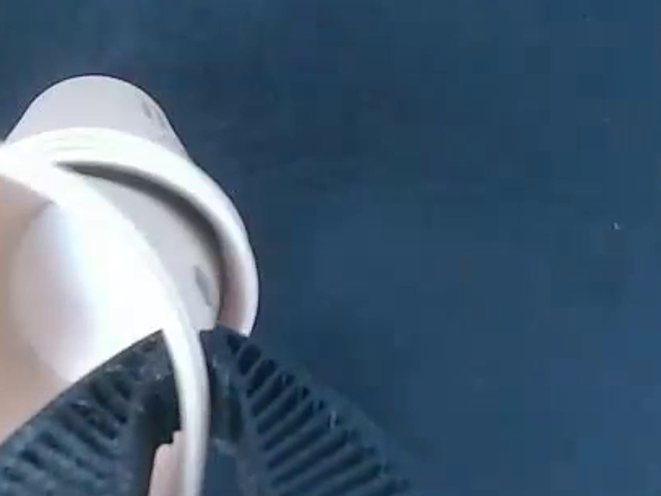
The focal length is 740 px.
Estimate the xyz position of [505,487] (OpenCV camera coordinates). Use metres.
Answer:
(0.072, 0.099, 0.315)

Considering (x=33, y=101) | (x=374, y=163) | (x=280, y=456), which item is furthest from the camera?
(x=374, y=163)

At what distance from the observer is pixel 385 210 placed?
27.9 centimetres

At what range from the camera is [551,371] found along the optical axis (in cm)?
31.3

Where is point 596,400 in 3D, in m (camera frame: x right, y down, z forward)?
(0.110, 0.064, 0.323)

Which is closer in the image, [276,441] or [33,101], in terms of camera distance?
[276,441]

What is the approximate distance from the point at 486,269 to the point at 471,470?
0.273ft

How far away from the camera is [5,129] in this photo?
232 mm

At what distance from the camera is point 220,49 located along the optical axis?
25.0cm

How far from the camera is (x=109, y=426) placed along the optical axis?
0.102 metres

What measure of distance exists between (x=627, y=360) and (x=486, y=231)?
8.8 cm

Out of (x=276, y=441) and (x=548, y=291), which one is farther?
(x=548, y=291)

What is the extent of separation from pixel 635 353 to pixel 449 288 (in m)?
0.092

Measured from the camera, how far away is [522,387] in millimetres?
310

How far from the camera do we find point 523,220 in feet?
0.978

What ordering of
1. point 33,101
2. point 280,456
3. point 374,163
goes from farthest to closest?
point 374,163 > point 33,101 > point 280,456

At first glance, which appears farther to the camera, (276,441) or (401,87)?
(401,87)

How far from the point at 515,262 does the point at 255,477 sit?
0.220 m

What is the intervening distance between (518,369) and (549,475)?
50 millimetres

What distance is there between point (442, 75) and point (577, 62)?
5.6 cm

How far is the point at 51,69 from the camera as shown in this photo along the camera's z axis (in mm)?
234

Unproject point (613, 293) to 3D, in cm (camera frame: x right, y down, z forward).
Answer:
(11.5, 1.9, 31.7)

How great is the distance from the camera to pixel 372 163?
0.274 m
